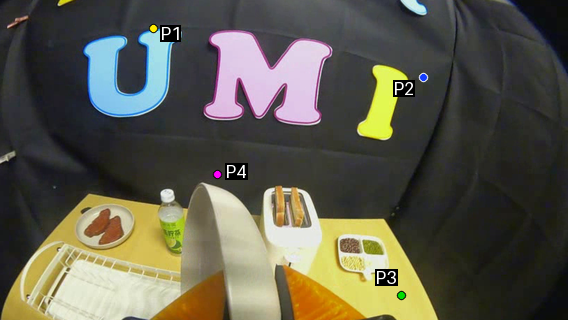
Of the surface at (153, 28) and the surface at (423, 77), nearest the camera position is the surface at (153, 28).
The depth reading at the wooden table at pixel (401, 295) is 16.9 inches.
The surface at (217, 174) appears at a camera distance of 28.5 inches.
